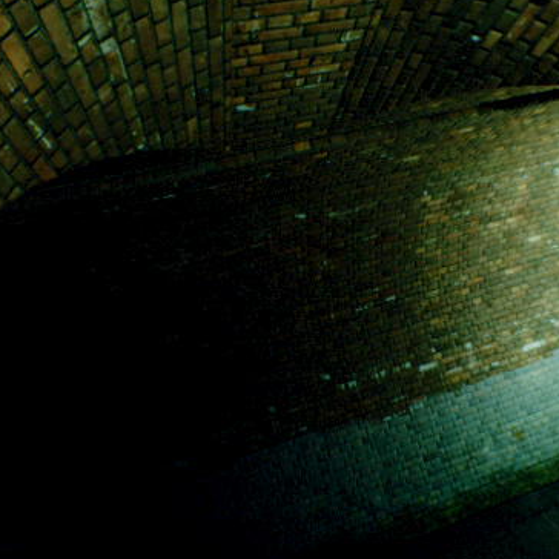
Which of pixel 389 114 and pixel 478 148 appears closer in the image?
pixel 389 114

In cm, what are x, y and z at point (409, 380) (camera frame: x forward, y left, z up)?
(632, -175, -135)

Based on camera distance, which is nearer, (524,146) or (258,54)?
(258,54)

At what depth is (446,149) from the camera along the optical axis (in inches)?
190

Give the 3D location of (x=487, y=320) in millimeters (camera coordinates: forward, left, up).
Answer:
(6597, -2922, -583)

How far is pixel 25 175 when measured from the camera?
241cm

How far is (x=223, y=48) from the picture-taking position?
280 centimetres

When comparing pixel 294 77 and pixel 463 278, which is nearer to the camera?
pixel 294 77

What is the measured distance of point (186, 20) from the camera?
2.50 metres

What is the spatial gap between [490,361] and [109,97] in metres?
5.81

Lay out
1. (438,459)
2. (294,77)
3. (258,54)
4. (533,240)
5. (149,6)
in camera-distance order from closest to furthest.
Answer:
(149,6)
(258,54)
(294,77)
(438,459)
(533,240)

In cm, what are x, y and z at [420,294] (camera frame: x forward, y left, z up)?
(639, -189, -21)

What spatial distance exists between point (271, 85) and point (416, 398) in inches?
179

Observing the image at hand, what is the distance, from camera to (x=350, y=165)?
178 inches

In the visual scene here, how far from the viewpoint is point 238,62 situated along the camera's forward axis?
2.97m

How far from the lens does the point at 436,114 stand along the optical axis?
167 inches

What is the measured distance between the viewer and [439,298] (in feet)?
21.2

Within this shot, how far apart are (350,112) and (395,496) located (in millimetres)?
4660

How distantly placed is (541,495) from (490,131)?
15.4ft

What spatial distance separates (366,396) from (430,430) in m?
0.98

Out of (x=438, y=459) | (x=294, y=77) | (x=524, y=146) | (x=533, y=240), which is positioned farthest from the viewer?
(x=533, y=240)

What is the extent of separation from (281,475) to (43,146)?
4.74m

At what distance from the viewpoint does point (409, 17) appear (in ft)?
9.51
